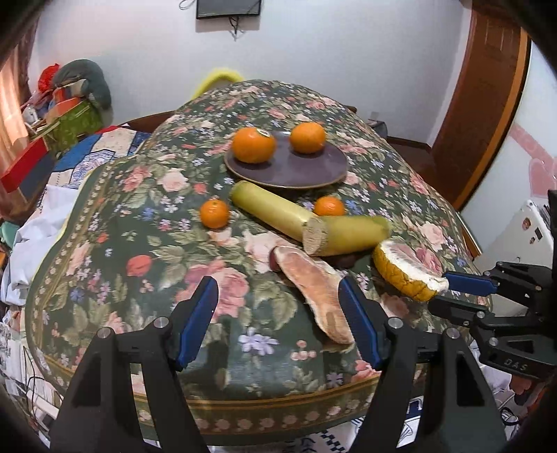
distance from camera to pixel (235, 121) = 0.46 m
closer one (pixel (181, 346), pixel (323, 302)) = pixel (181, 346)
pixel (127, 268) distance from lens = 0.17 m
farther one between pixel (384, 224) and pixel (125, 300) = pixel (384, 224)
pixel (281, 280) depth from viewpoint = 0.19 m
